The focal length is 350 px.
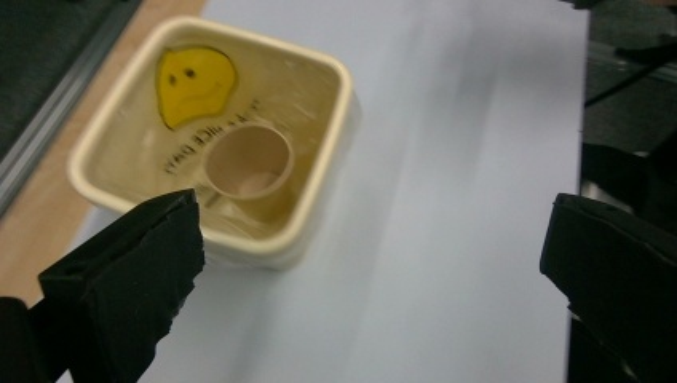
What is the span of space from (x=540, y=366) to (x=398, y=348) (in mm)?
136

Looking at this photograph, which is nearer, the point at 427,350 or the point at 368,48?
the point at 427,350

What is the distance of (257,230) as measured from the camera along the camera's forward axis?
0.346 meters

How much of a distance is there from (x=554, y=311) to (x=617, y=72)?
1352 mm

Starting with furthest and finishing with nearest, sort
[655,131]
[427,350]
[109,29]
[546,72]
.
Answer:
[109,29] → [655,131] → [546,72] → [427,350]

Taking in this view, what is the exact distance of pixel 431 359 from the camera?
324mm

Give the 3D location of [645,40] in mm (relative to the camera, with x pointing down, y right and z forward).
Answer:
(-577, 1171, 1315)

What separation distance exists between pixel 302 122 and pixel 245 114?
5.6 cm

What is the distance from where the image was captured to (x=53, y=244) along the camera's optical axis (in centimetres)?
36.5

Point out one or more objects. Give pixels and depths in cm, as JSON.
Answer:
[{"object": "small brown cup", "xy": [246, 161], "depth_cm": 34.8}]

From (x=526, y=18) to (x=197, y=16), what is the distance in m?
0.453

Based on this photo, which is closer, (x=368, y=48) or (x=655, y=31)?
(x=368, y=48)

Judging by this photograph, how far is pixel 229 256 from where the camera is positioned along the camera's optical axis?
0.235m

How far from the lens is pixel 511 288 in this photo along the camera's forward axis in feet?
1.146

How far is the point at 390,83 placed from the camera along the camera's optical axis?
0.431 meters

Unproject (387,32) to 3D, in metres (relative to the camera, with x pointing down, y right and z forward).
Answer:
(-0.211, 0.064, 0.459)

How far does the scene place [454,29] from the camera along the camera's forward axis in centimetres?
46.4

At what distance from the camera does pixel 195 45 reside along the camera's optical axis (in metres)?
0.280
